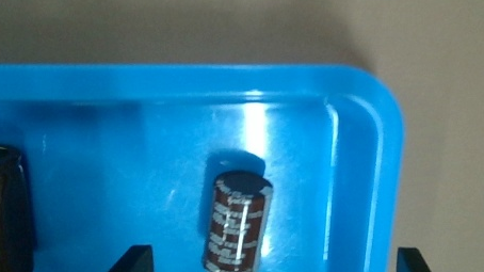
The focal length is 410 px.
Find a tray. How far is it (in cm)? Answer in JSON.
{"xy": [125, 144], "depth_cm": 19.8}
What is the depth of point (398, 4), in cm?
20.7
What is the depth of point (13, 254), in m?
0.18
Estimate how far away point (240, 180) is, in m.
0.20
